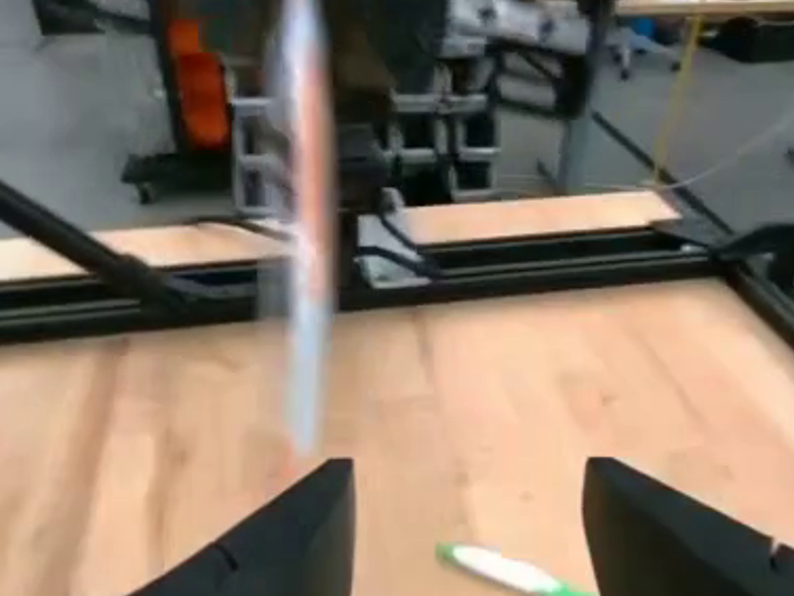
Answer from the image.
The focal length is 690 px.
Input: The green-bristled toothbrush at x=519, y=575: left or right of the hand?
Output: Right, as far as I can tell.
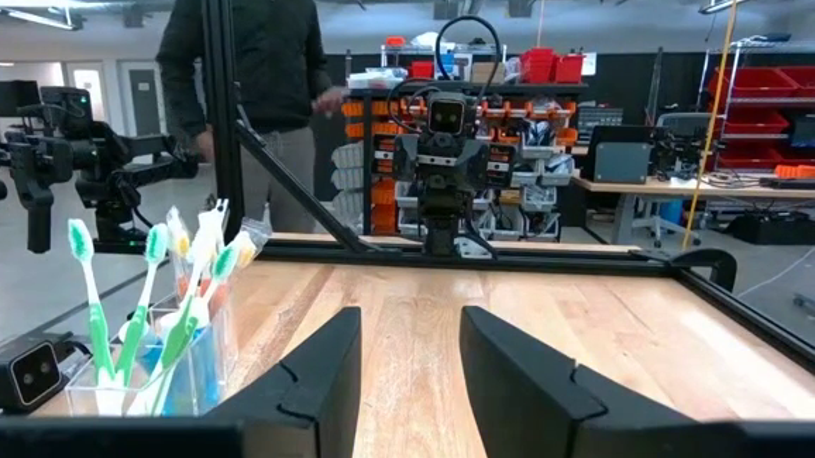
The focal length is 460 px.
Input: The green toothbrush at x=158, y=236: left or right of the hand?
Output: Left, as far as I can tell.
